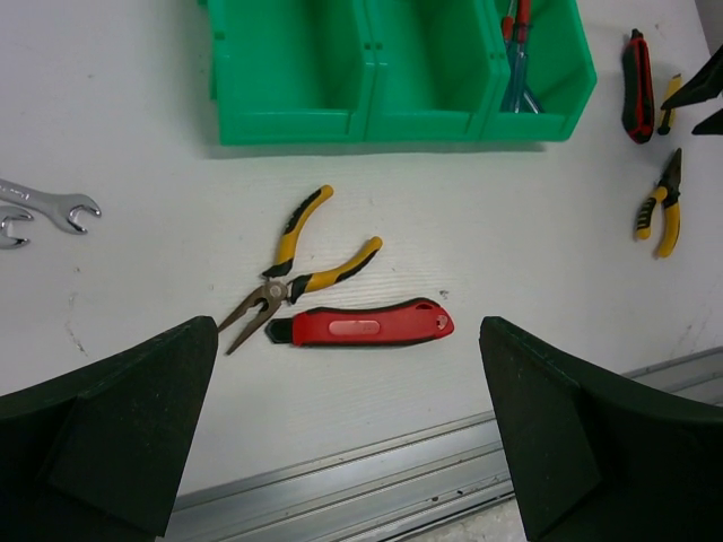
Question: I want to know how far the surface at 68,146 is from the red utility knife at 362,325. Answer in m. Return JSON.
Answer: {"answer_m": 0.258}

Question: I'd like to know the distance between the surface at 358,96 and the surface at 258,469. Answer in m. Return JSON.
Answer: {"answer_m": 0.299}

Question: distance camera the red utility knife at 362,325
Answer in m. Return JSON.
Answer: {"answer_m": 0.358}

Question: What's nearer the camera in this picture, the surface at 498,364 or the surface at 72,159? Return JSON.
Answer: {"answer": "surface at 498,364"}

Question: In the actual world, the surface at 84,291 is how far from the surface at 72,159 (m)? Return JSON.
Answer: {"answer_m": 0.099}

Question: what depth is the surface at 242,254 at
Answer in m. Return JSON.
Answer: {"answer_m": 0.353}

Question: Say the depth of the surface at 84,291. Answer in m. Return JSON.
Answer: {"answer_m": 0.309}

